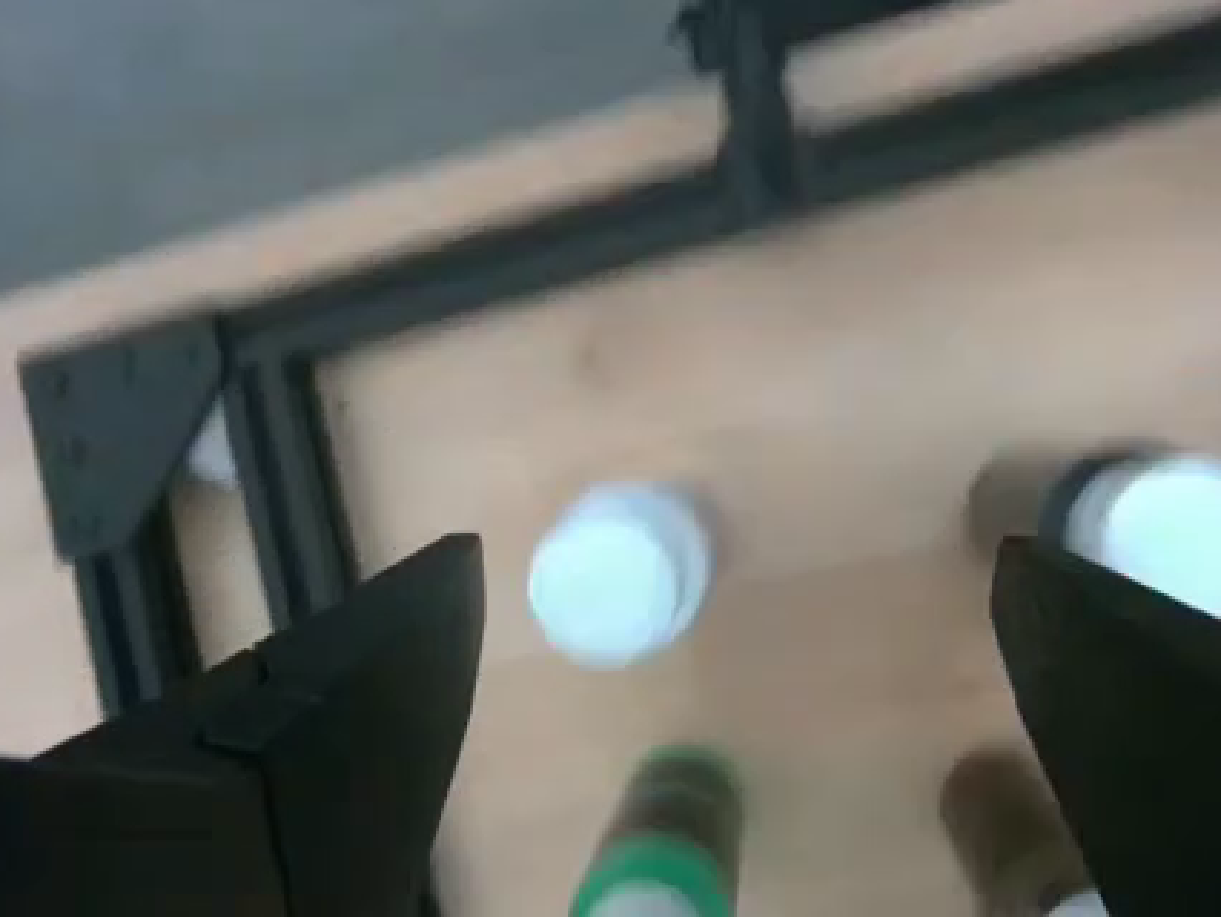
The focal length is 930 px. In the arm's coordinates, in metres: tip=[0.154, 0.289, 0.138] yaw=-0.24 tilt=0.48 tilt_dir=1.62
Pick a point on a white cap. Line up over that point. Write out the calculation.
White cap: at (623, 554)
Going straight down, the gripper lands at: (797, 537)
Offset right in the picture ≈ -0.026 m
Offset up in the picture ≈ 0.000 m
Picture right, in the arm's axes = (cos(yaw), sin(yaw)) = (cos(-0.24), sin(-0.24)) = (0.971, -0.238)
Picture up, in the arm's axes = (-sin(yaw), cos(yaw)) = (0.238, 0.971)
Move = offset right * picture right + offset up * picture up = -0.026 * (0.971, -0.238) + 0.000 * (0.238, 0.971) = (-0.025, 0.006) m
Goal = tip + move = (0.154, 0.289) + (-0.025, 0.006) = (0.129, 0.295) m
Length of the move = sqrt((-0.025)^2 + 0.006^2) = 0.026 m
Lined up to begin with (within 0.02 m)? 0.026 >= 0.02, so no
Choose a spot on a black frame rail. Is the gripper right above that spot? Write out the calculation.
Black frame rail: at (118, 391)
Going straight down, the gripper lands at: (797, 537)
Offset right in the picture ≈ -0.185 m
Offset up in the picture ≈ 0.040 m
Picture right, in the arm's axes = (cos(yaw), sin(yaw)) = (cos(-0.24), sin(-0.24)) = (0.971, -0.238)
Picture up, in the arm's axes = (-sin(yaw), cos(yaw)) = (0.238, 0.971)
Move = offset right * picture right + offset up * picture up = -0.185 * (0.971, -0.238) + 0.040 * (0.238, 0.971) = (-0.170, 0.083) m
Goal = tip + move = (0.154, 0.289) + (-0.170, 0.083) = (-0.016, 0.372) m
Length of the move = sqrt((-0.170)^2 + 0.083^2) = 0.189 m
Lined up (within 0.02 m)? 0.189 >= 0.02, so no
